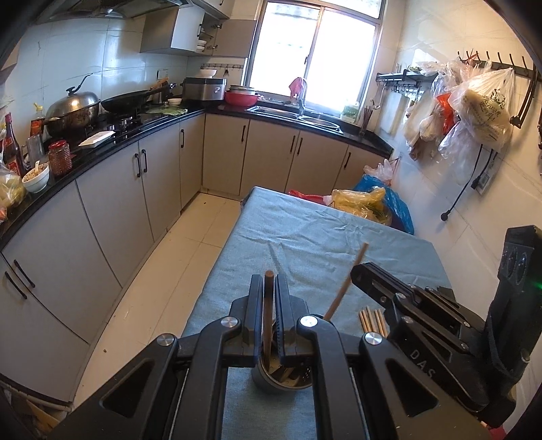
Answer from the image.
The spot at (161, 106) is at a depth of 118.4 cm.
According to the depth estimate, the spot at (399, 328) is 8.8 cm from the camera.
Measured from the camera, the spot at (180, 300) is 101.6 cm away.
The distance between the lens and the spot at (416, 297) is 12.8 cm.
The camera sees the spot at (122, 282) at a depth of 90.3 cm.
